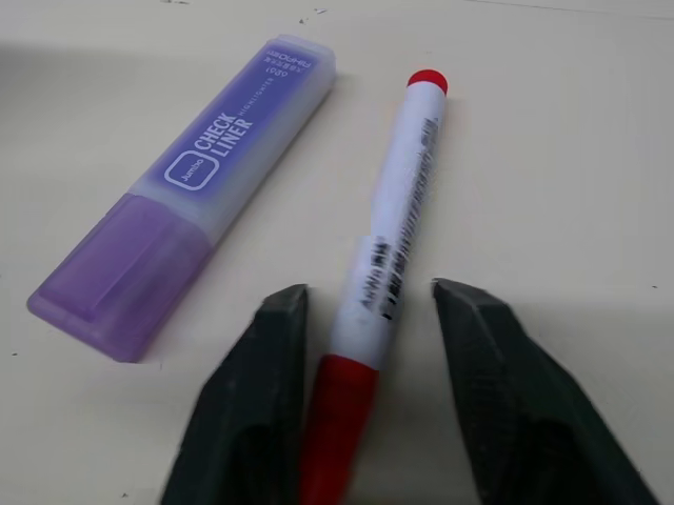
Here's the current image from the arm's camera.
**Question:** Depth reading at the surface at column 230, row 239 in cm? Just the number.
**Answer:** 11.4

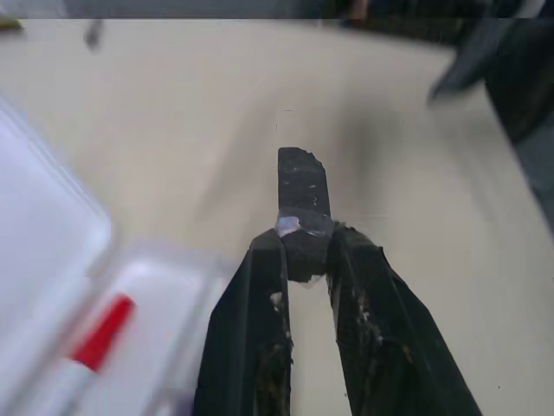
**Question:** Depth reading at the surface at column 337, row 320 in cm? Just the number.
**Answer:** 8.3

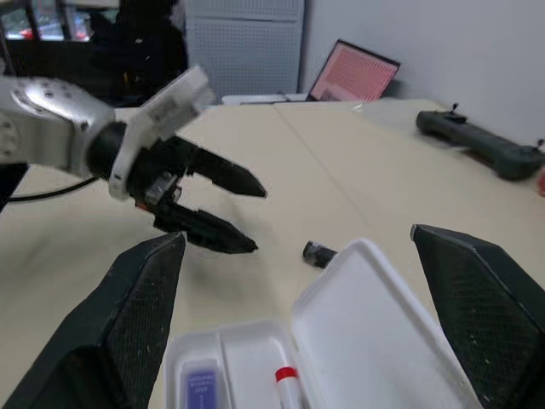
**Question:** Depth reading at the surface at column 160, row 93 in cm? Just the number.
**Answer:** 21.5

